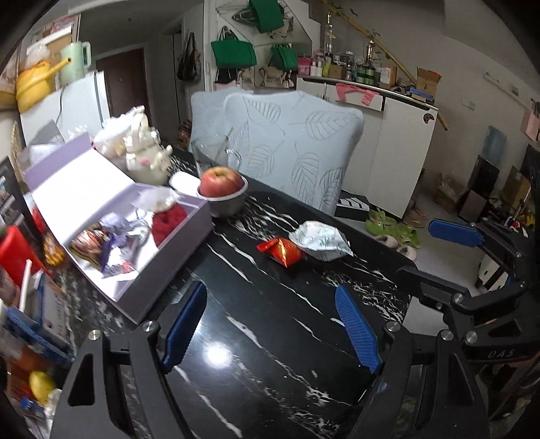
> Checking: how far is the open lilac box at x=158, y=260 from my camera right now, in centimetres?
24.9 cm or so.
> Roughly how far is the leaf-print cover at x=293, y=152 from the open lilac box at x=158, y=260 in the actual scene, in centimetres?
Straight line: 44.1 cm.
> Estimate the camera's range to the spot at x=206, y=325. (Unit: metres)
0.232 m.
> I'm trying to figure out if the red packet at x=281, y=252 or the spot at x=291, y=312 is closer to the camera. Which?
The spot at x=291, y=312 is in front.
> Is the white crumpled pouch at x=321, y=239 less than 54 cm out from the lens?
yes
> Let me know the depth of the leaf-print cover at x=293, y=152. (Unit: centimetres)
That's 54.0 cm.
